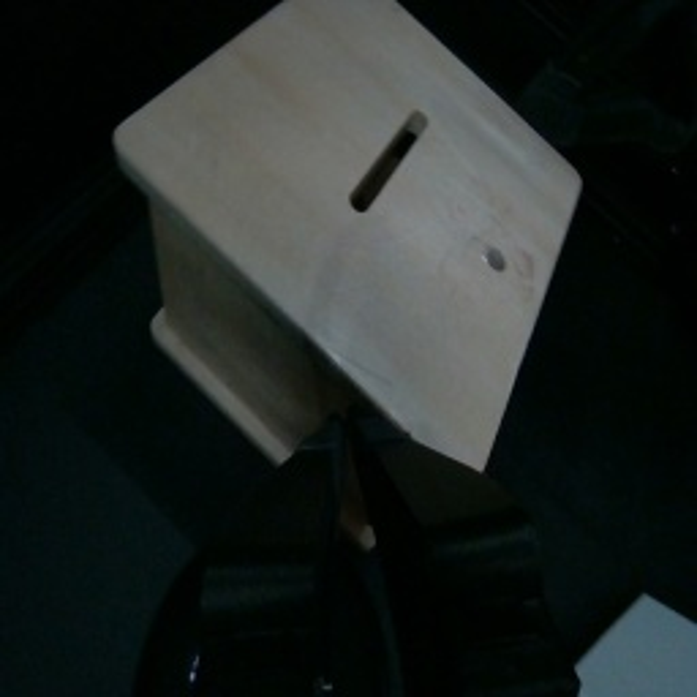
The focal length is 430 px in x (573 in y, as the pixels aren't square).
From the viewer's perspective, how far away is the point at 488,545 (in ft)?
0.234

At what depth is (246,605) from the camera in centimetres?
6.9

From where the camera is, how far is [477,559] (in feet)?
0.232

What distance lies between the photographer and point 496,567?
7.1cm

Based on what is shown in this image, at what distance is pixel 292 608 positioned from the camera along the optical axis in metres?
0.069

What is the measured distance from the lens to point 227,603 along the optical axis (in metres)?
0.069

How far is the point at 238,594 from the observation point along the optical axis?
69 mm

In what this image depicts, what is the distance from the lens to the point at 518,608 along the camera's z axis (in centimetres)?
7.0
